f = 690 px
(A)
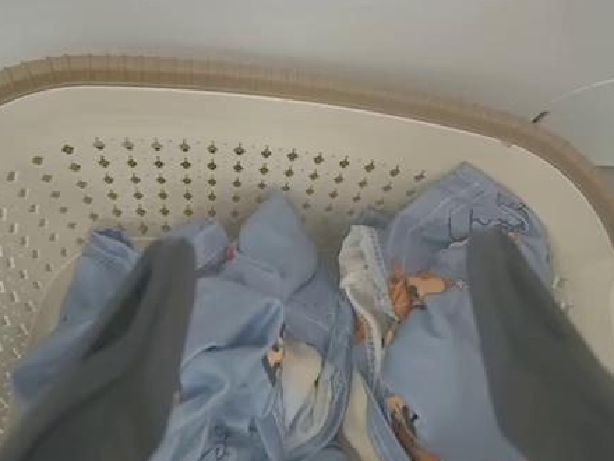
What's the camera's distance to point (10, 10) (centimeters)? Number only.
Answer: 24.6
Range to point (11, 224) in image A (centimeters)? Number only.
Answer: 30.0
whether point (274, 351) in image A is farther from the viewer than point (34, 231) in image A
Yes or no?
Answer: No.
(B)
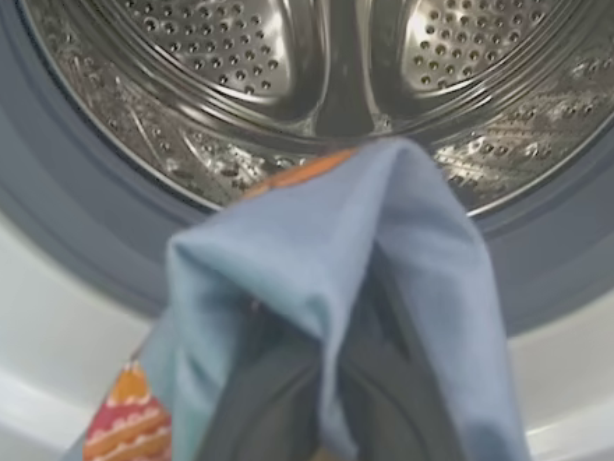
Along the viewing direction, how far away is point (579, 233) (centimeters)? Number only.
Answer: 28.2
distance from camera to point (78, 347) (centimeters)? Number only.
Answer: 30.5
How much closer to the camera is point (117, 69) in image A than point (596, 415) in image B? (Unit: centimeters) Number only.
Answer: 7.0
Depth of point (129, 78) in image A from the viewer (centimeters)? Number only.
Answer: 26.3
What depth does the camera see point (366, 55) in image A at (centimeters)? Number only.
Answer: 28.1
